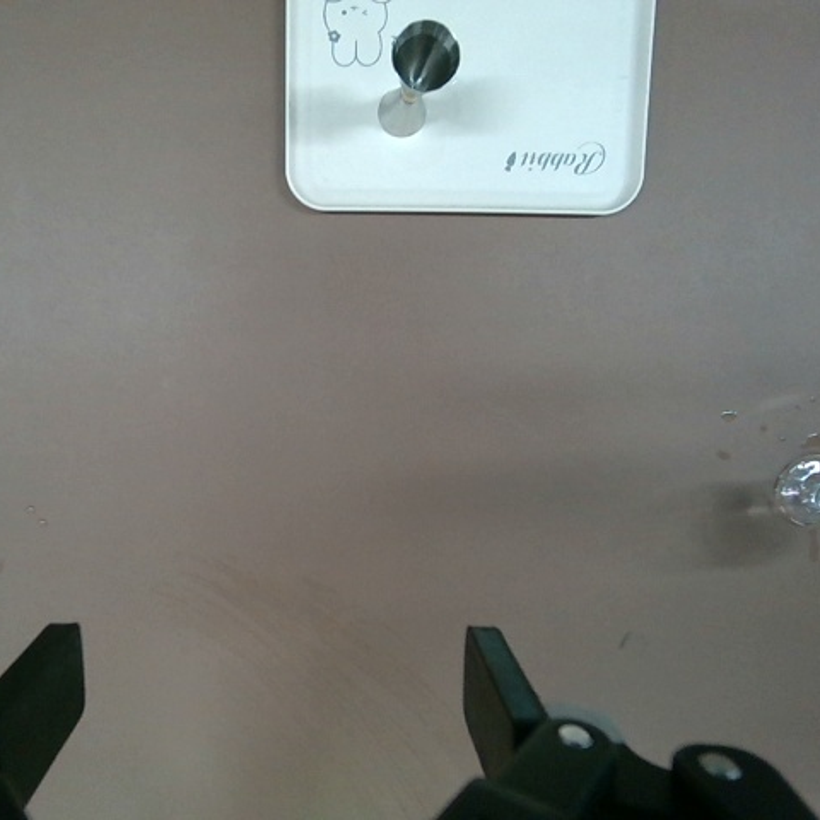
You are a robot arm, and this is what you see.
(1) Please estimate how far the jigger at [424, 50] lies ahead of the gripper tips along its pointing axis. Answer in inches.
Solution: Roughly 12.1 inches
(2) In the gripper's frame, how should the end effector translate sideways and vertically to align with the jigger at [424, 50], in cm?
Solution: Right 8.4 centimeters / up 28.5 centimeters
